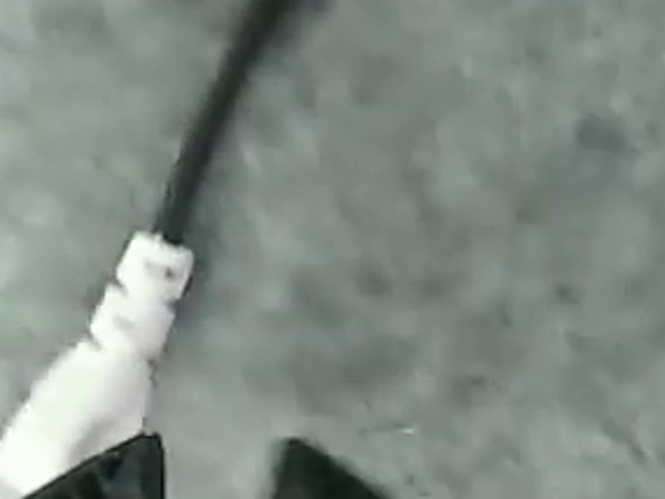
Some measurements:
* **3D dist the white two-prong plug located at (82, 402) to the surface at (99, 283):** 0.016 metres
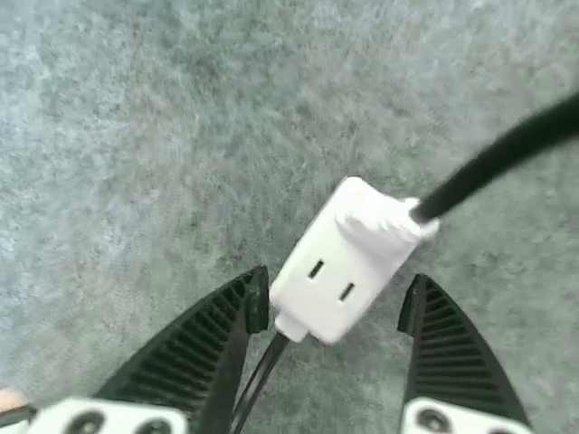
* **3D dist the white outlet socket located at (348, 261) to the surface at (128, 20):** 0.116 metres
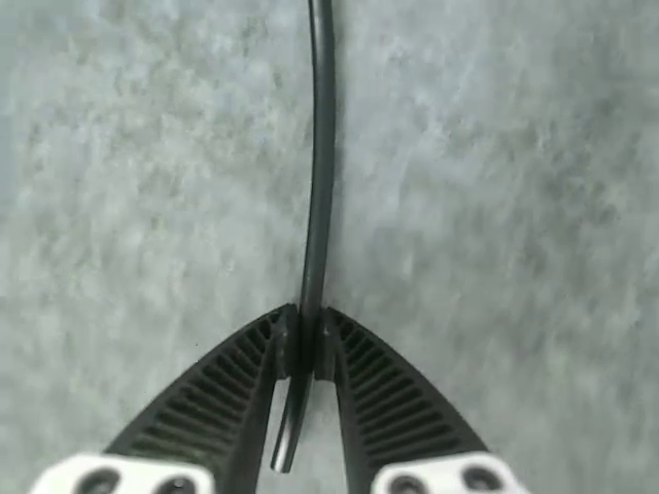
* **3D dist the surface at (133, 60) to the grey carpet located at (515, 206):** 0.104 metres
